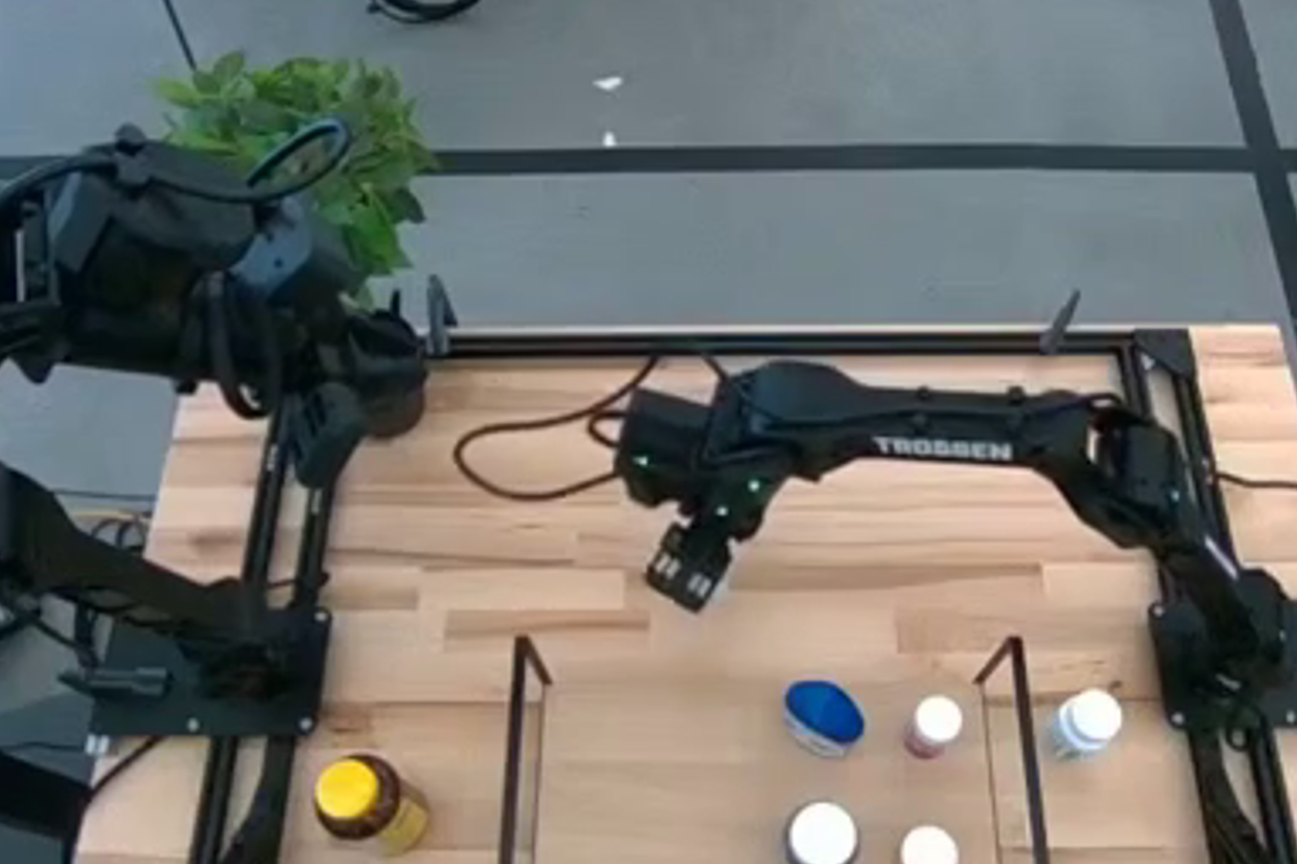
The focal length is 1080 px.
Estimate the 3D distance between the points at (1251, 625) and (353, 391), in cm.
71.9
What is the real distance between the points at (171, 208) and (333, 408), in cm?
12.6
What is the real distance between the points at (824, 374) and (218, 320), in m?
0.381
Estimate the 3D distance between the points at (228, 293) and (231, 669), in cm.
44.0
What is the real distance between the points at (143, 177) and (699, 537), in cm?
49.9
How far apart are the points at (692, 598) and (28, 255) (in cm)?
50.6
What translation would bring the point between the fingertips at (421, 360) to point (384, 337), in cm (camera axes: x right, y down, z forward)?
-2.0, -1.3, -1.4
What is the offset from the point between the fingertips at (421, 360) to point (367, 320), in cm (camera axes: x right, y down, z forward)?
-2.6, -2.1, -2.7
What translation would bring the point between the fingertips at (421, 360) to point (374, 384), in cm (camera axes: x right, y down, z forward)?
-1.8, 1.9, -3.9
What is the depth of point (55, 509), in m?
0.730
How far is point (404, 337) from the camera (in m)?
0.683
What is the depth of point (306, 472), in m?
0.585
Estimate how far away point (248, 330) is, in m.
0.573
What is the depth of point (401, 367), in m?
0.656
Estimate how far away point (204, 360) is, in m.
0.573
